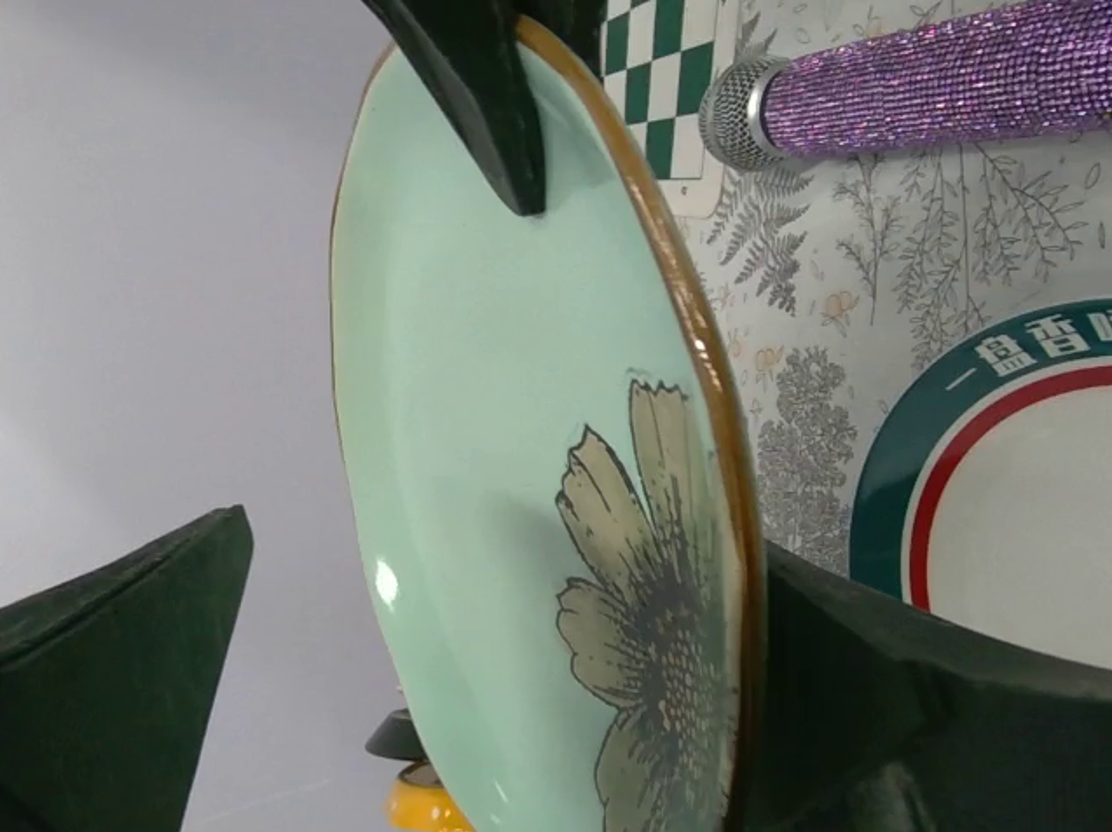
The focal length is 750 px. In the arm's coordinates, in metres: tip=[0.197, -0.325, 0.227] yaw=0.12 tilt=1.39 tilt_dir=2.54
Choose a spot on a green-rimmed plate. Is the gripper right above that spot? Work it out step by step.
Green-rimmed plate: at (549, 470)
Spot straight below the gripper: (555, 514)
Gap right in the image ≈ -0.002 m
Gap up in the image ≈ 0.009 m
Image right, in the arm's axes = (cos(yaw), sin(yaw)) = (cos(0.12), sin(0.12)) = (0.993, 0.120)
Image up, in the arm's axes = (-sin(yaw), cos(yaw)) = (-0.120, 0.993)
Move = gap right · image right + gap up · image up = -0.002 · (0.993, 0.120) + 0.009 · (-0.120, 0.993) = (-0.003, 0.009) m
Target = tip + move = (0.197, -0.325) + (-0.003, 0.009) = (0.194, -0.316) m
Distance to move = √((-0.003)² + 0.009²) = 0.009 m
Lined up (within 0.02 m)? 0.009 < 0.02, so yes
